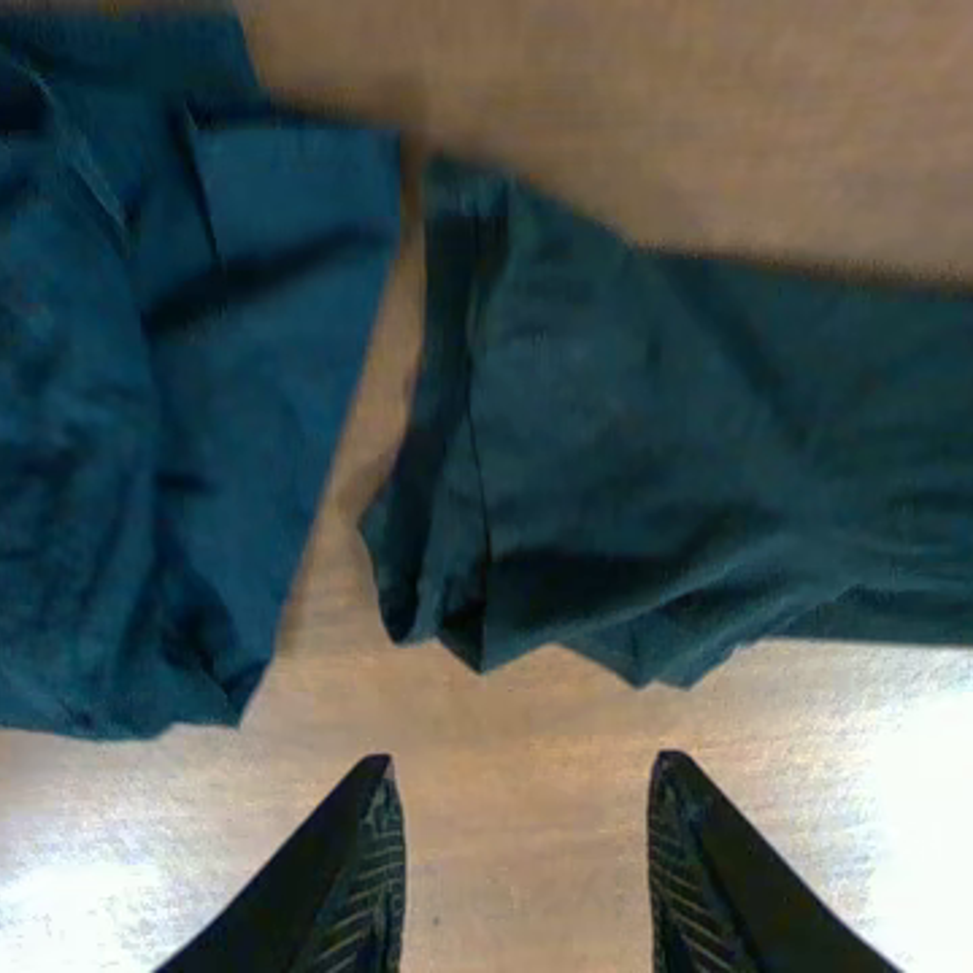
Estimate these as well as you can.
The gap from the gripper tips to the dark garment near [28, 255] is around 10.1in.
